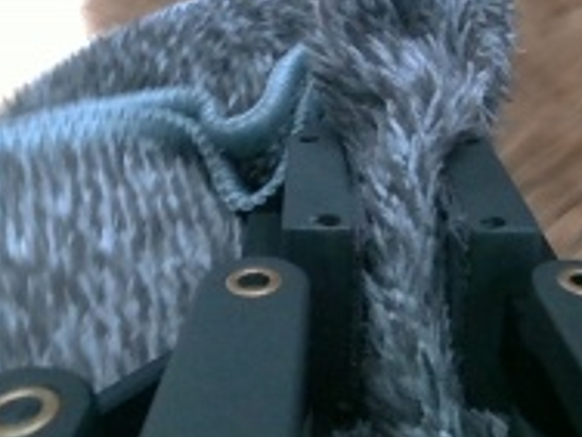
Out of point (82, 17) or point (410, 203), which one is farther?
point (82, 17)

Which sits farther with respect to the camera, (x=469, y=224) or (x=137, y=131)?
(x=137, y=131)

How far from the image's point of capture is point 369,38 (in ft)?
0.325

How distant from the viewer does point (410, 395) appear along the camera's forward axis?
0.265 ft

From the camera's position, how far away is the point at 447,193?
90mm

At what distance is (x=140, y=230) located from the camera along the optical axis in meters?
0.119

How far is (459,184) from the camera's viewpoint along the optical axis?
89 mm

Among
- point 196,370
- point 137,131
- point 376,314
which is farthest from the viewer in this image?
point 137,131

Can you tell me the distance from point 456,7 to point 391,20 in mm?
11

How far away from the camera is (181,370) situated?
64 mm

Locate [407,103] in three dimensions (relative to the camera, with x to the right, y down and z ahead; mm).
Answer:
(17, -17, 96)

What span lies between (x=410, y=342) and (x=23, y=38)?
24.7 cm

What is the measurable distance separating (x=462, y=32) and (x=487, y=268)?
41 mm

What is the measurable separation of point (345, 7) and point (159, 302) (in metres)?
0.055

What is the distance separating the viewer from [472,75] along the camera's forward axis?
100mm

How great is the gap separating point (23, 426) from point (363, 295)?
0.042m

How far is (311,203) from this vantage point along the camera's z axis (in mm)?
87

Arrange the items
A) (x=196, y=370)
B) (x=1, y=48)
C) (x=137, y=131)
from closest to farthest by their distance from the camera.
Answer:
(x=196, y=370) → (x=137, y=131) → (x=1, y=48)

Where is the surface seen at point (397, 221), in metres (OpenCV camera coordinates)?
(0.014, 0.000, 0.089)

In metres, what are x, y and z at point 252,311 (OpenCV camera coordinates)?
(-0.004, 0.010, 0.071)

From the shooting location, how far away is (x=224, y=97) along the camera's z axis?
0.436 ft

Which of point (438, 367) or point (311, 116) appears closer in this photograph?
point (438, 367)

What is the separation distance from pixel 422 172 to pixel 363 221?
11 mm
